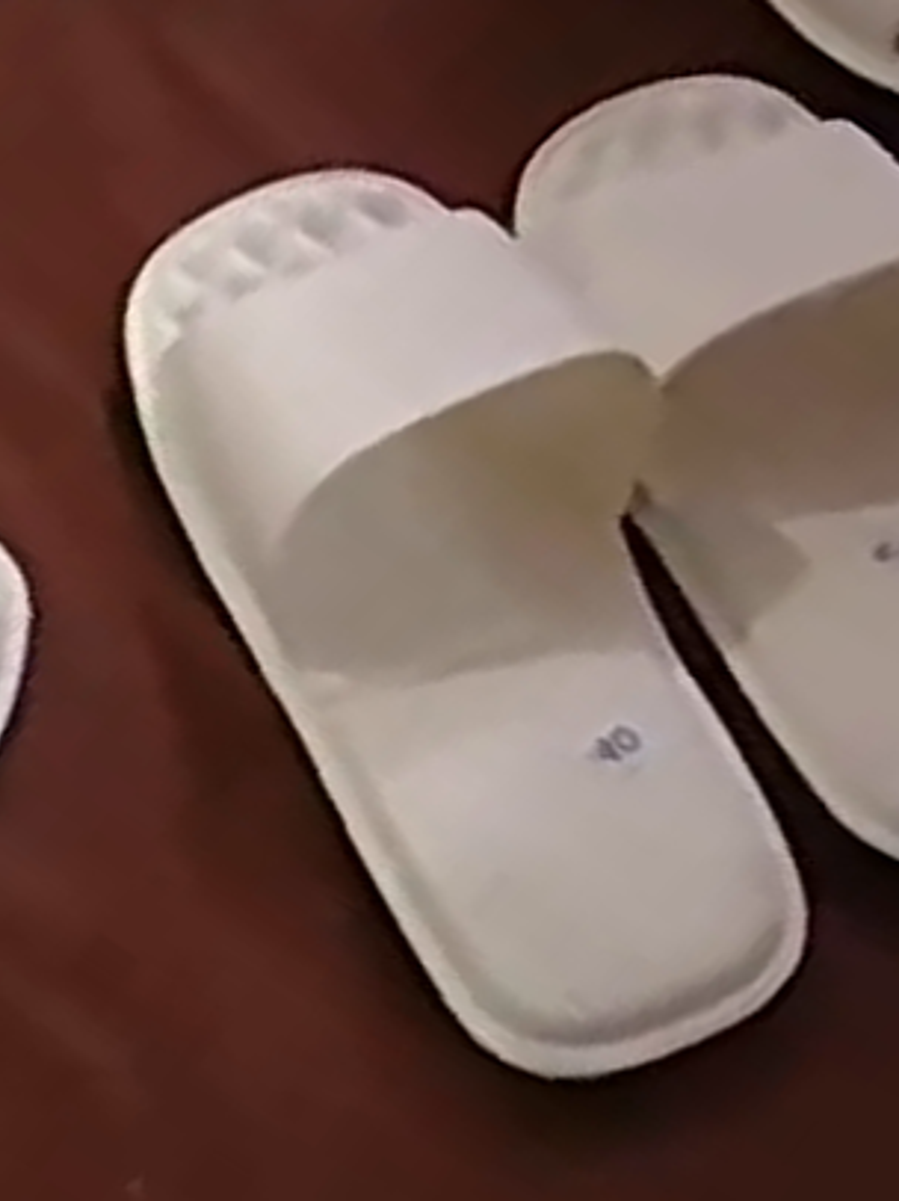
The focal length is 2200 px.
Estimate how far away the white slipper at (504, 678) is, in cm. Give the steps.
Opposite edges: (269, 187), (727, 1030)
Real size across the view: about 21.6 cm
Size in the image = sqrt((727 - 269)^2 + (1030 - 187)^2) = 959 px
Distance = focal length * real size / size in the image = 2200 * 21.6 / 959 = 49.6 cm
